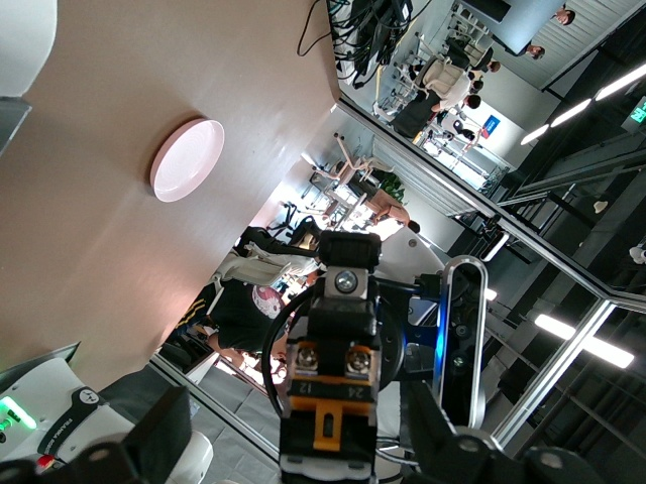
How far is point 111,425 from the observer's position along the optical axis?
74.8 cm

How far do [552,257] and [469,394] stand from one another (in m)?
1.113

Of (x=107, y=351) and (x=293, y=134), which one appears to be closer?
(x=107, y=351)

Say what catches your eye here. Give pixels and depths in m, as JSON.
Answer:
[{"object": "switch", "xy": [333, 403], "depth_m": 0.150}]

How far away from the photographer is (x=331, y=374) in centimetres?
15.8

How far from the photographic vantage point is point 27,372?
2.495ft

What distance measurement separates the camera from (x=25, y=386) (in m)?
0.714

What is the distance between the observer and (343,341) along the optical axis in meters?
0.162

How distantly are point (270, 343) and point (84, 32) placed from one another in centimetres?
40.1

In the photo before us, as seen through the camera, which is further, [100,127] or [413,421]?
[100,127]

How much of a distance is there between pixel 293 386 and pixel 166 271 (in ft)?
3.265

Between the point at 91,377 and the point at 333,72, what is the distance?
1126mm

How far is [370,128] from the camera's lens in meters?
1.312

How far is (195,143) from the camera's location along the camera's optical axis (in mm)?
754

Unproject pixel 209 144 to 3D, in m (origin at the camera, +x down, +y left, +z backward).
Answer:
(-0.209, 0.240, -0.803)

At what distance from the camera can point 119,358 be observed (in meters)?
1.169

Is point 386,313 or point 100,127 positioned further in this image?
point 100,127

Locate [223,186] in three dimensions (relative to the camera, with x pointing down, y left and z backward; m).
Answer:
(-0.157, 0.268, -1.020)
